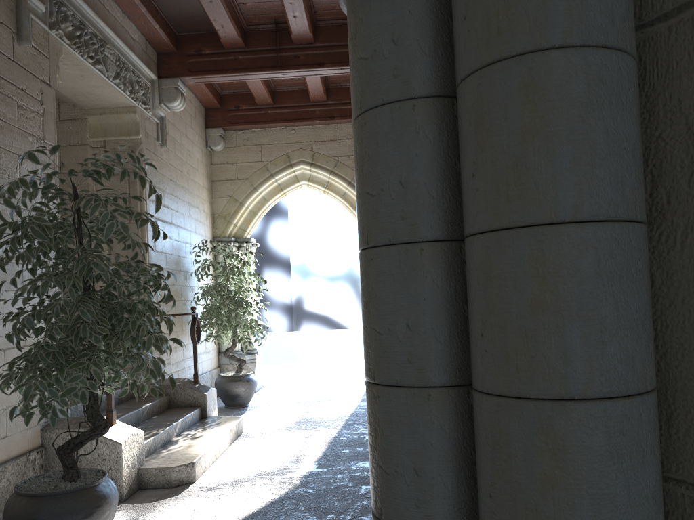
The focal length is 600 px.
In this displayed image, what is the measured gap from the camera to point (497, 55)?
0.83 m

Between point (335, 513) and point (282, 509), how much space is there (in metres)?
0.27

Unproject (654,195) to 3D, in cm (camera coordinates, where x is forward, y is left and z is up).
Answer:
(90, -46, 14)

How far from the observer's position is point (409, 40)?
0.97m

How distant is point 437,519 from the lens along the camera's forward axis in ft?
3.11

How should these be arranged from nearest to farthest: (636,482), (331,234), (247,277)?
1. (636,482)
2. (247,277)
3. (331,234)

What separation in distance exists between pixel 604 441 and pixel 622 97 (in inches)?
18.0

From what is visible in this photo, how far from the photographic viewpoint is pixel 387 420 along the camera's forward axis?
3.26ft

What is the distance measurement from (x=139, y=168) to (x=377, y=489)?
1835mm

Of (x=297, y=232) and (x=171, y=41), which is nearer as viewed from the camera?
(x=171, y=41)

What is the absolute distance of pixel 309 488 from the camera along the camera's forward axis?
123 inches

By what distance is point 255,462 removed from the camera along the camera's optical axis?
3686 mm

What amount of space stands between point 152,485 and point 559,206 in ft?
9.95

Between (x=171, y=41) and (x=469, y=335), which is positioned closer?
(x=469, y=335)

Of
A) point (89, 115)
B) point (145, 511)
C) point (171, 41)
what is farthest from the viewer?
point (171, 41)

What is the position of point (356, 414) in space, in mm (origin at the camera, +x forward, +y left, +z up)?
(5071, -83, -1072)

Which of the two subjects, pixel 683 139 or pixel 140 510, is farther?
pixel 140 510

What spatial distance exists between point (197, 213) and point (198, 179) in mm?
383

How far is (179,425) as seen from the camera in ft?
13.4

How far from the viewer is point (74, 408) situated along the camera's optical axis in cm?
367

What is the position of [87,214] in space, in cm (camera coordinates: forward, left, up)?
(247, 107, 30)

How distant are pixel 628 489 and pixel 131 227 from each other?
4.45m

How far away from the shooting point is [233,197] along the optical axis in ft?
22.0
